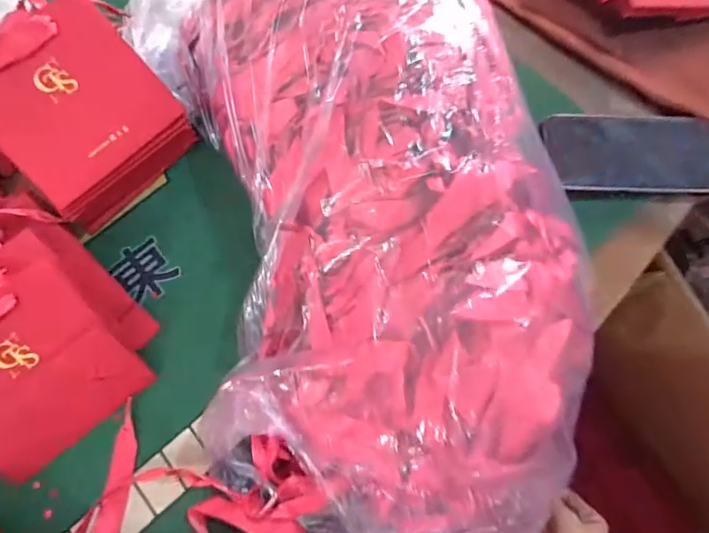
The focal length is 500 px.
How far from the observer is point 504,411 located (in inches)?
13.47

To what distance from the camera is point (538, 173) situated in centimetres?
40.4

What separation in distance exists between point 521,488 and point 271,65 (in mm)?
365

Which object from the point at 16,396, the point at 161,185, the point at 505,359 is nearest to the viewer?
the point at 505,359

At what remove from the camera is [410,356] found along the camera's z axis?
1.122 feet

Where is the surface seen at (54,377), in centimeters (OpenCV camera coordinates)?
(-25.3, 9.3, 41.5)

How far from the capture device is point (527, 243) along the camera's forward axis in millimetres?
374

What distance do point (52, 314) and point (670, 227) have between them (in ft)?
1.81

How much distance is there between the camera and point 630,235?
0.47m

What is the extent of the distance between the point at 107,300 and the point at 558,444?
1.269 ft

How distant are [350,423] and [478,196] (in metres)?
0.18

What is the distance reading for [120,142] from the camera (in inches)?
16.96

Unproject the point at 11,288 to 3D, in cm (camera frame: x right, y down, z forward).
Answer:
(-27.3, 1.7, 38.8)

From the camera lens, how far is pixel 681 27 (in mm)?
540

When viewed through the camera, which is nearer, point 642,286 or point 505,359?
point 505,359

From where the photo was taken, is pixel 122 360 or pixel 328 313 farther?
pixel 122 360

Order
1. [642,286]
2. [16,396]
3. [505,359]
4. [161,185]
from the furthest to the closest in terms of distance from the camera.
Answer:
[642,286] > [161,185] > [16,396] > [505,359]

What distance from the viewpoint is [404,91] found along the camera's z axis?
1.129ft

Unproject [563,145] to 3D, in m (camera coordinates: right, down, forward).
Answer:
(0.199, -0.116, 0.475)

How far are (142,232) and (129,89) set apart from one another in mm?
136

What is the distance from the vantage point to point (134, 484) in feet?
1.38

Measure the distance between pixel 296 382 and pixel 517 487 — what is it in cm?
17.7
